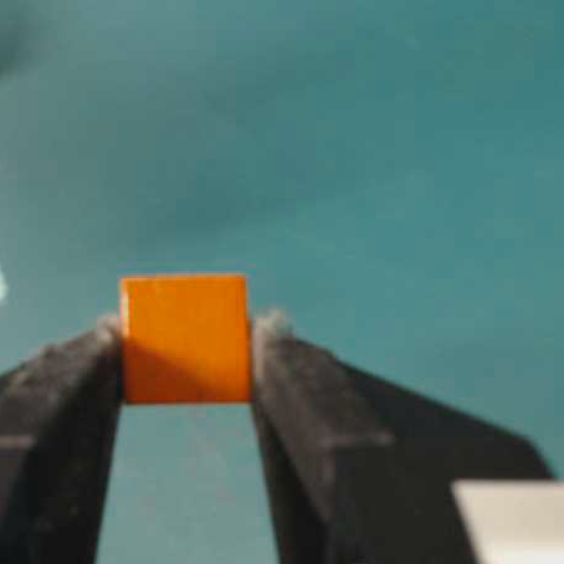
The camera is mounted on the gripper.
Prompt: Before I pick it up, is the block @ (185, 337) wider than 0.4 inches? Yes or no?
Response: yes

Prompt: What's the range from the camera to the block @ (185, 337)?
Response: The camera sees the block @ (185, 337) at a depth of 6.0 inches.

